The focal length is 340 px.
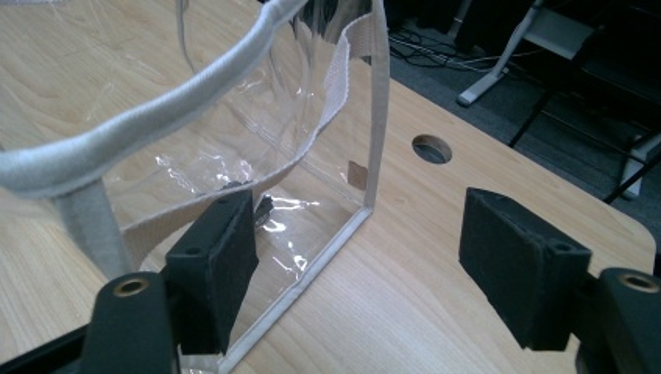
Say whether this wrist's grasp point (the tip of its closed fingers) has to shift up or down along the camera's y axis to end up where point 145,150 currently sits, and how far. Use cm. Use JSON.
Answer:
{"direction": "up", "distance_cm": 4.2}

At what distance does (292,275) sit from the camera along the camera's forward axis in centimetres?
27.5

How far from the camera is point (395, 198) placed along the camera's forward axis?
0.34 m

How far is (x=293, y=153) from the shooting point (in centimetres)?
35.8

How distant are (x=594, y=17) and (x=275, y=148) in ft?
5.83

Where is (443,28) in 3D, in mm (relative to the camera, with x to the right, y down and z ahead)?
(664, -924, 1971)

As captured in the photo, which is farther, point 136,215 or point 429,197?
point 429,197

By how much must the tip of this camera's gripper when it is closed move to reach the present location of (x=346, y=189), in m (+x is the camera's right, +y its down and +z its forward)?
(0.008, -0.004, 0.228)

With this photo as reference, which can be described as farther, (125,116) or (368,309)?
(368,309)

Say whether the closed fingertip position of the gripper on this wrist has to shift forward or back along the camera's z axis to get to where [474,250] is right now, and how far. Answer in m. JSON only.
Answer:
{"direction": "back", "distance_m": 0.021}

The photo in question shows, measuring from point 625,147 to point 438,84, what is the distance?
2.957 ft

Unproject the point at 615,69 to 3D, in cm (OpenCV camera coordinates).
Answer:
(98.9, -40.8, 116.8)

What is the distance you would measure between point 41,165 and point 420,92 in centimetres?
167.2

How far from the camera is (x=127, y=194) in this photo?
296 mm

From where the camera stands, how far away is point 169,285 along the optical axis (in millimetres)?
66

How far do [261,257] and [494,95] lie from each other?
174.0cm

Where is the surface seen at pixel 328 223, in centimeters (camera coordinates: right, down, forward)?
(-0.2, 3.4, 31.2)

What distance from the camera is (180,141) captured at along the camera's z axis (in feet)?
1.12

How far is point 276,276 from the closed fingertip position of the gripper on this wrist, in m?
0.18

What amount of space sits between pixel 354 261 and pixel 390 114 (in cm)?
21.4

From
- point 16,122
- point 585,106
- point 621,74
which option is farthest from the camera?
point 585,106

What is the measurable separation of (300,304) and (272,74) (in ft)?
0.98

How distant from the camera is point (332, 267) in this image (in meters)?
0.29

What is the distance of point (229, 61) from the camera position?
9.6cm

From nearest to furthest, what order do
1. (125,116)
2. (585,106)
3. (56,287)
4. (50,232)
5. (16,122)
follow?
1. (125,116)
2. (56,287)
3. (50,232)
4. (16,122)
5. (585,106)

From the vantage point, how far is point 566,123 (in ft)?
5.17

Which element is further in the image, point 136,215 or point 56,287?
point 136,215
